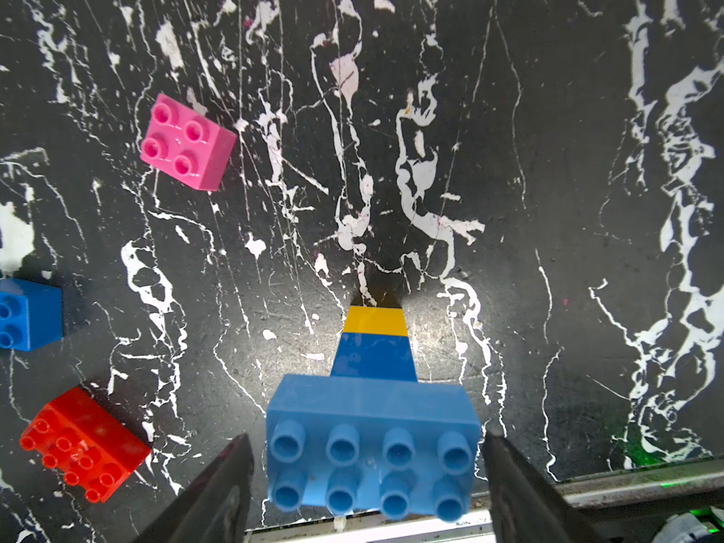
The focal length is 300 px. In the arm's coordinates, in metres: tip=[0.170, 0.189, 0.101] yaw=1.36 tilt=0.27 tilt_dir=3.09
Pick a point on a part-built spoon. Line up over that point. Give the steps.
Part-built spoon: at (373, 423)
Going straight down, the gripper lands at: (374, 448)
Error right in the picture ≈ 0.000 m
Error up in the picture ≈ 0.017 m
Picture right, in the arm's axes = (cos(yaw), sin(yaw)) = (cos(1.36), sin(1.36)) = (0.209, 0.978)
Picture up, in the arm's axes = (-sin(yaw), cos(yaw)) = (-0.978, 0.209)
Move = error right × picture right + error up × picture up = 0.000 × (0.209, 0.978) + 0.017 × (-0.978, 0.209) = (-0.017, 0.004) m
Target = tip + move = (0.170, 0.189) + (-0.017, 0.004) = (0.153, 0.193) m
Distance to move = √((-0.017)² + 0.004²) = 0.017 m
Already lined up (within 0.02 m)? 0.017 < 0.02, so yes
